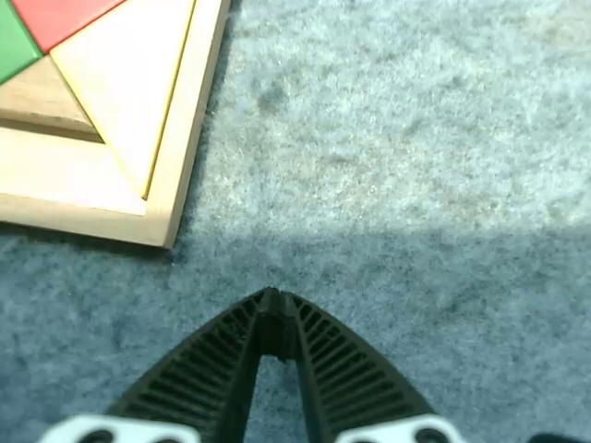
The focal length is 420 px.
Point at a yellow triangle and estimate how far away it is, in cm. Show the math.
Position in the image: (117, 65)
Edge pixels: (62, 72), (169, 98)
Span in the image = √((169 − 62)² + (98 − 72)²) = 110 px
Physical span ≈ 4.1 cm
Distance from the camera = focal length × physical span / span in the image = 420 × 4.1 / 110 = 15.7 cm
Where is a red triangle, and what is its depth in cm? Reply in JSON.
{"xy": [52, 20], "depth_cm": 15.4}
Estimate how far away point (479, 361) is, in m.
0.133
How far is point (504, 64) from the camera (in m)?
0.151
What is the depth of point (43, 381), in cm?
13.9
